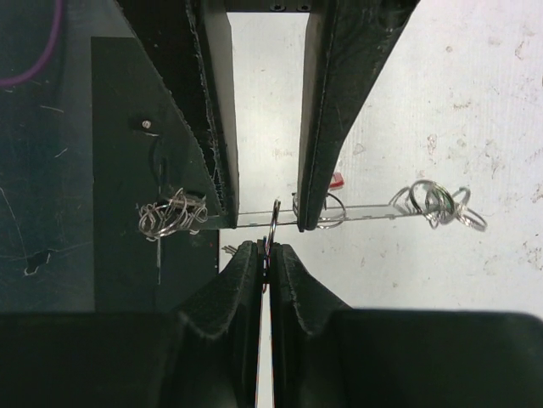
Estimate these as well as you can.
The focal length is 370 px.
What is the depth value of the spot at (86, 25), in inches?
~14.7 in.
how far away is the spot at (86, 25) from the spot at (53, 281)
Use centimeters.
~27.1 cm.
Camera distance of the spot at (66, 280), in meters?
~0.397 m.
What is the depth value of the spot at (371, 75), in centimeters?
~8.9 cm.
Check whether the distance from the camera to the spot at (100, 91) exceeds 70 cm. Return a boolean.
False
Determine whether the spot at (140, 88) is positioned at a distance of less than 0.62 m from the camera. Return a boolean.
True
